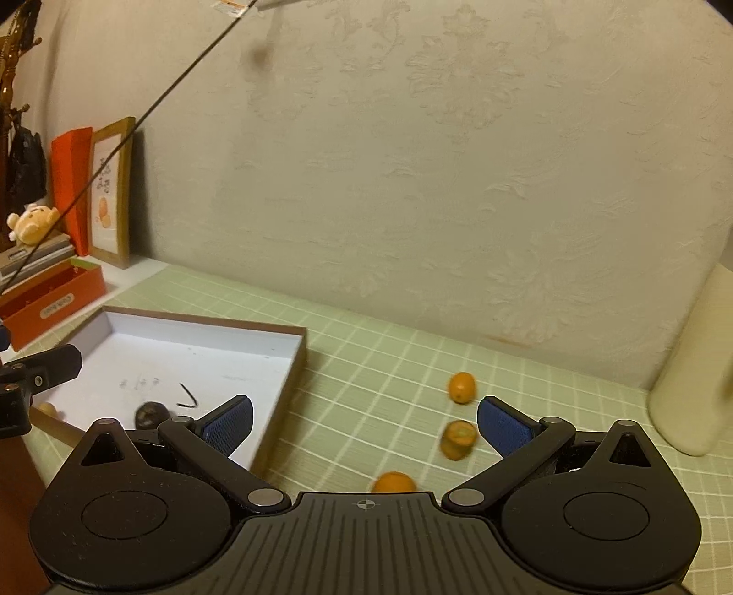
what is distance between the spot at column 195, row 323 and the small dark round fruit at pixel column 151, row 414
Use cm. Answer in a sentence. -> Measured in 3D, the distance from the spot at column 195, row 323 to the small dark round fruit at pixel column 151, row 414 is 15.0 cm.
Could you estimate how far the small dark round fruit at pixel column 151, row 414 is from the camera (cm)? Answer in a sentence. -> The photo places the small dark round fruit at pixel column 151, row 414 at a depth of 27.0 cm.
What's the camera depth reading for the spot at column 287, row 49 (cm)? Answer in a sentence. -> The range from the camera to the spot at column 287, row 49 is 38.3 cm.
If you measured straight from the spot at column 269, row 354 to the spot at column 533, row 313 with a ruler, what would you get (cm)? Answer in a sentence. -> distance from the spot at column 269, row 354 to the spot at column 533, row 313 is roughly 34.4 cm
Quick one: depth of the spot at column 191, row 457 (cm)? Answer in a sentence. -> The spot at column 191, row 457 sits 6.9 cm from the camera.
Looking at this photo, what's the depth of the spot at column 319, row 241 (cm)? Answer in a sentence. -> Relative to the camera, the spot at column 319, row 241 sits at a depth of 50.9 cm.
